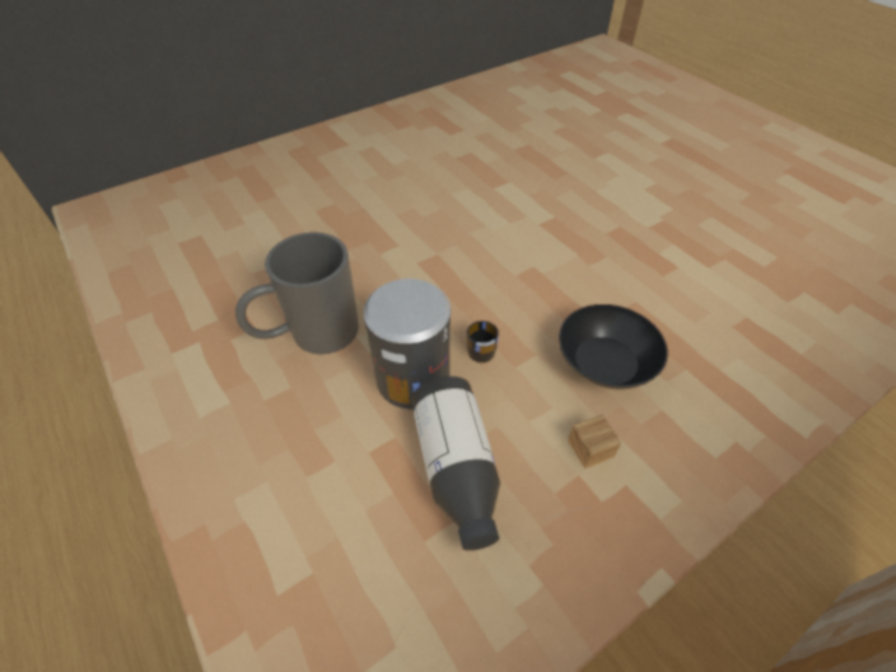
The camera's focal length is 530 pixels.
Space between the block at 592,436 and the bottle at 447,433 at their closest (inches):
3.0 in
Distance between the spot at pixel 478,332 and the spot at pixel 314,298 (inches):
6.7 in
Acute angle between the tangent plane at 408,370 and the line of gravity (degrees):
0 degrees
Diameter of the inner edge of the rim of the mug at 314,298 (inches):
2.7 in
